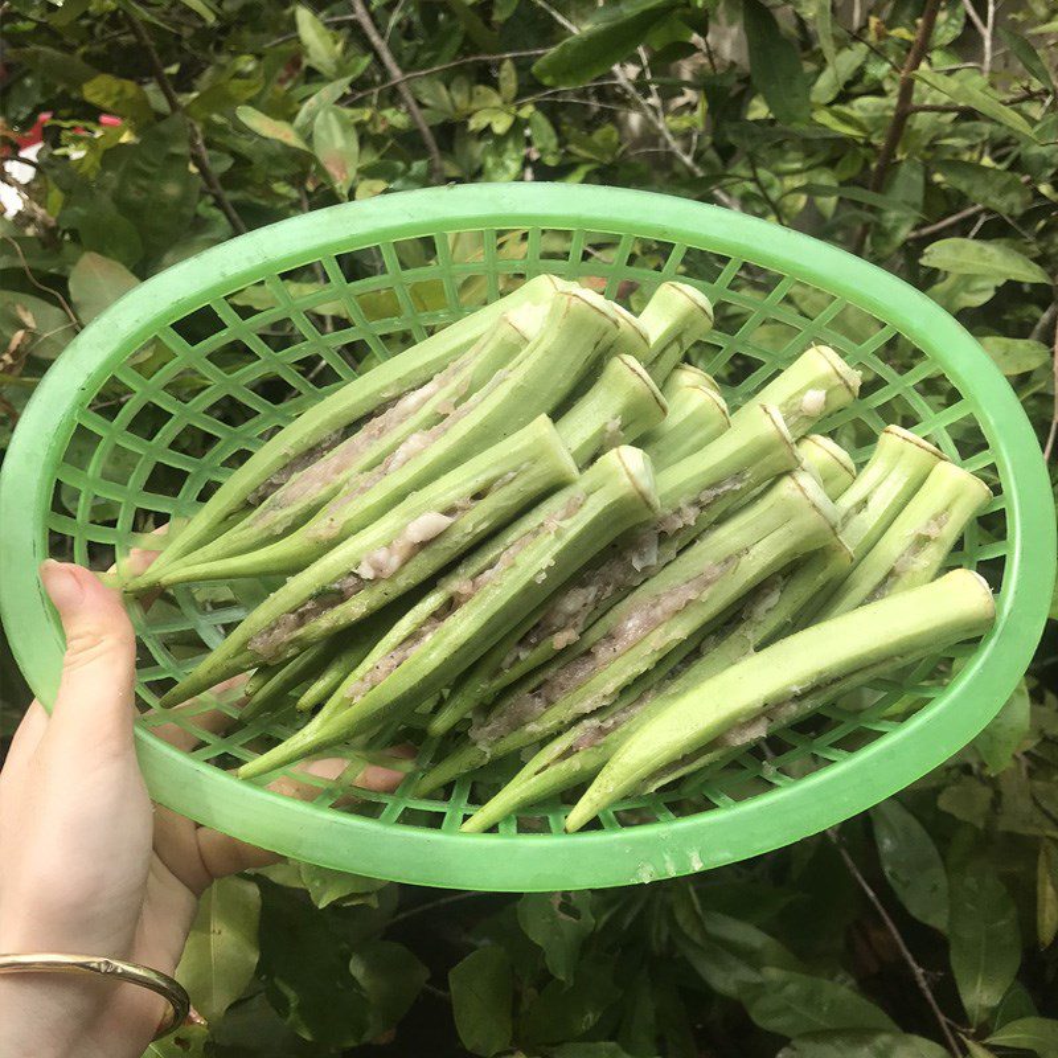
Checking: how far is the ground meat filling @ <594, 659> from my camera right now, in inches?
Depth: 13.7 inches.

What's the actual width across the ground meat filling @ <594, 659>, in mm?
Roughly 12 millimetres.

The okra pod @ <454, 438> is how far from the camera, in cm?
It's about 34.6 centimetres away.

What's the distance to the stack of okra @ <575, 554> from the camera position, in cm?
Maybe 33.5 centimetres.

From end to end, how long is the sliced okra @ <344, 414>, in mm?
I'd say 132 millimetres.

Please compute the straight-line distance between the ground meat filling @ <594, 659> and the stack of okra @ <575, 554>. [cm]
About 2.9 centimetres.

